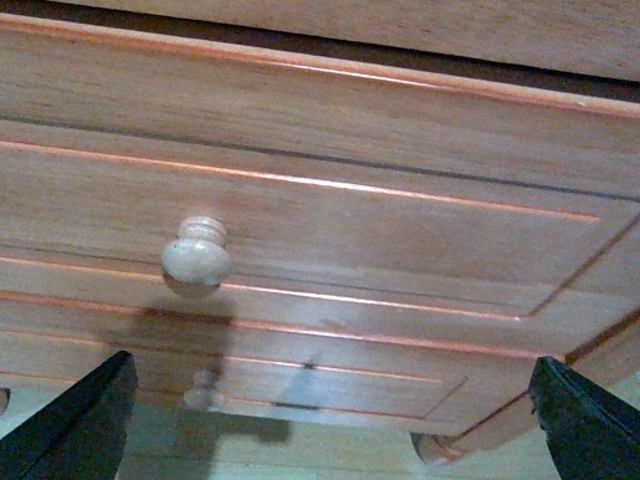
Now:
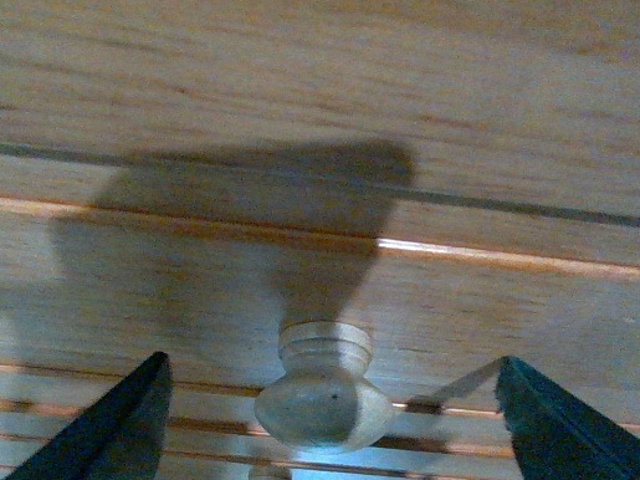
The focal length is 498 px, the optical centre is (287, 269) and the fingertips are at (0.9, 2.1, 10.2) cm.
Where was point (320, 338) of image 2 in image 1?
[194, 223]
